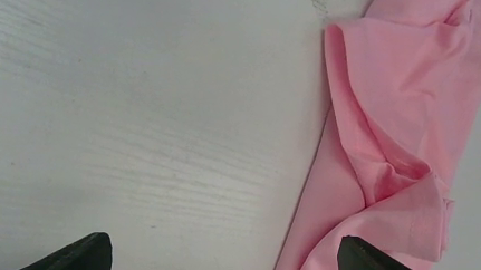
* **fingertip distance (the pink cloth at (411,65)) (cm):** 25.3
